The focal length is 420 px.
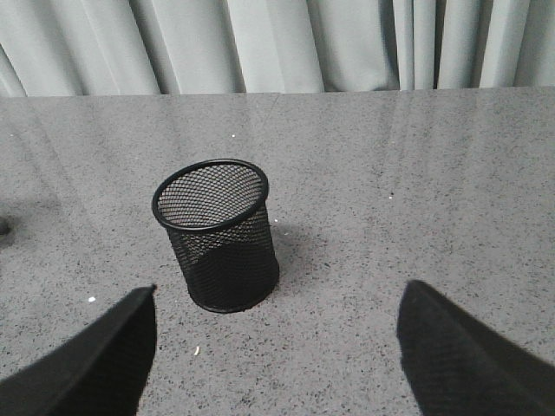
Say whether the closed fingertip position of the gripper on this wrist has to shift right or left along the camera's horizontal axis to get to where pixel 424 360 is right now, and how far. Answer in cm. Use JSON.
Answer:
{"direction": "right", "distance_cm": 3.2}

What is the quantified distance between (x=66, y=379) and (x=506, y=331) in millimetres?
311

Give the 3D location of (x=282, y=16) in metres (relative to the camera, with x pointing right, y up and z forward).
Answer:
(0.002, 0.259, 0.605)

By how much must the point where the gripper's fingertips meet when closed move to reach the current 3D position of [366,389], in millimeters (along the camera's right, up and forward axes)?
(56, -95, 166)

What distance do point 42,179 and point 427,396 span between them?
1.883ft

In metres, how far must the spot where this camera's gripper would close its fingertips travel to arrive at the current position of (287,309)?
0.23

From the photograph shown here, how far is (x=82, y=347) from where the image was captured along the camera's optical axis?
0.270 ft

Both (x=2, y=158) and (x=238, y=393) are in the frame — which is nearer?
(x=238, y=393)

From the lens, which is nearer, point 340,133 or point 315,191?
point 315,191

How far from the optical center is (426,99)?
1.967 feet

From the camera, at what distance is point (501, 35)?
588 millimetres

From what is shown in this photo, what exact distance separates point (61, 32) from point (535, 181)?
73.9 cm

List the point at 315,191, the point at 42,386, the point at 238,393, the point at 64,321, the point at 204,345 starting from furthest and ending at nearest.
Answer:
the point at 315,191
the point at 64,321
the point at 204,345
the point at 238,393
the point at 42,386

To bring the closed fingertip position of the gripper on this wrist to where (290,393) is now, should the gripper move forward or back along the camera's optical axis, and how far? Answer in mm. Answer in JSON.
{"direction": "forward", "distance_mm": 170}

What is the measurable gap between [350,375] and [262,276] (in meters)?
0.10

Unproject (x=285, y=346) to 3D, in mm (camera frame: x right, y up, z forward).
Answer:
(4, -110, 317)

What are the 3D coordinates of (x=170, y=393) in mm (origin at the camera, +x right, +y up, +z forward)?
(-77, -136, 298)

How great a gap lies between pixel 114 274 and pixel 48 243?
0.10 metres

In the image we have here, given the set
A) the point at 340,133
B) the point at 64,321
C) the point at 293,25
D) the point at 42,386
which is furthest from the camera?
the point at 293,25

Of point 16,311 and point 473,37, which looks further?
point 473,37

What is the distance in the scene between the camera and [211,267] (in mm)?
314

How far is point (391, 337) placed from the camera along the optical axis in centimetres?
31.2

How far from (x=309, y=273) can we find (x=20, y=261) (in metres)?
0.29

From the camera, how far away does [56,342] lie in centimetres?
34.4

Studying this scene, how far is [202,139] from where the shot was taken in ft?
1.94

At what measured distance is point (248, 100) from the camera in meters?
0.68

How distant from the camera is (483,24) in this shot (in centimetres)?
60.9
